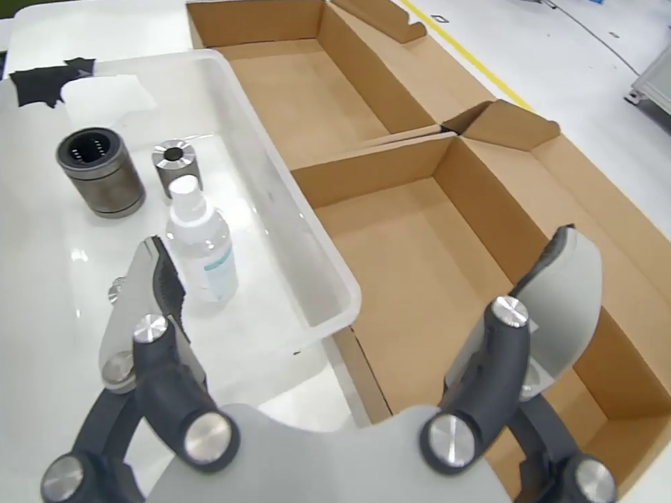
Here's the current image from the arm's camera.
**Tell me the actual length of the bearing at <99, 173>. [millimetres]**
84

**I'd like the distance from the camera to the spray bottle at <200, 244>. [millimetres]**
209

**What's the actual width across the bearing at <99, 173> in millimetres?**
51

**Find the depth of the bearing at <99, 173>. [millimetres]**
264

